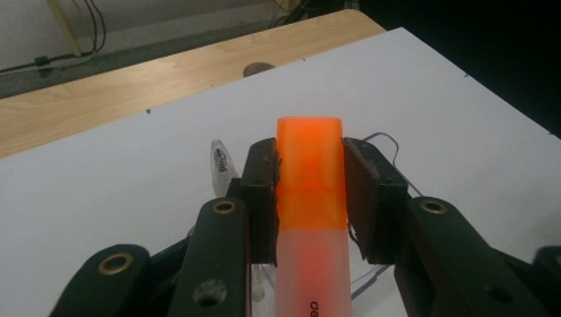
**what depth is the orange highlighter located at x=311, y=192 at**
Approximately 9.6 centimeters.

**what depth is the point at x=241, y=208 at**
Approximately 7.4 centimeters.

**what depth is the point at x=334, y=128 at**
Approximately 10.8 centimeters.

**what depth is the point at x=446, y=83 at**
Approximately 38.4 centimeters.

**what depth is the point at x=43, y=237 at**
Approximately 21.1 centimeters.

